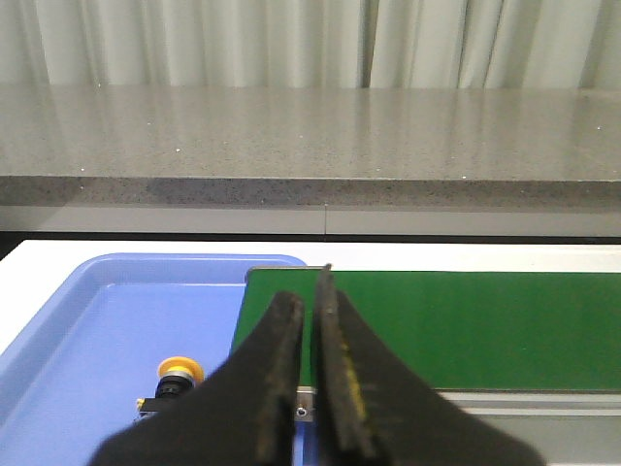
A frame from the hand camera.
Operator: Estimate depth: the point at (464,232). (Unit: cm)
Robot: Maybe 63.8 centimeters.
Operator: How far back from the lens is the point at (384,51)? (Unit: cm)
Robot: 108.7 centimeters from the camera.
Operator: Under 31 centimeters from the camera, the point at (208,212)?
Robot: no
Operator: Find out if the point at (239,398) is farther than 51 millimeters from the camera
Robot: yes
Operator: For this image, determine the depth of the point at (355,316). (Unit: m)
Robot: The depth is 0.101 meters.
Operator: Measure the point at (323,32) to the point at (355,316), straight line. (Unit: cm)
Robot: The distance is about 108.8 centimeters.
